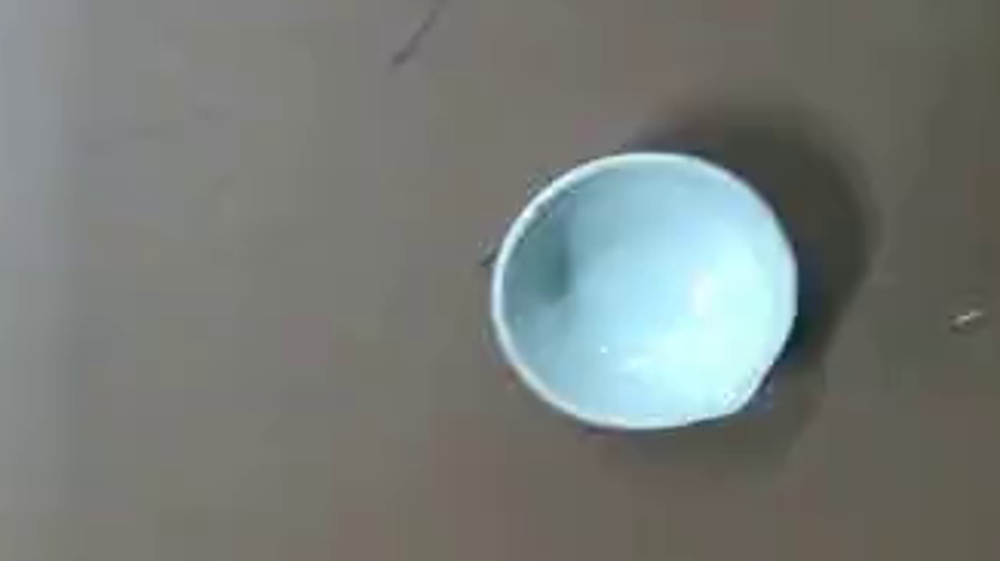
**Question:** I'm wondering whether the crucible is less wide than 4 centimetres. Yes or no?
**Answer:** no

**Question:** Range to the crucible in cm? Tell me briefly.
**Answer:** I'd say 28.2 centimetres.

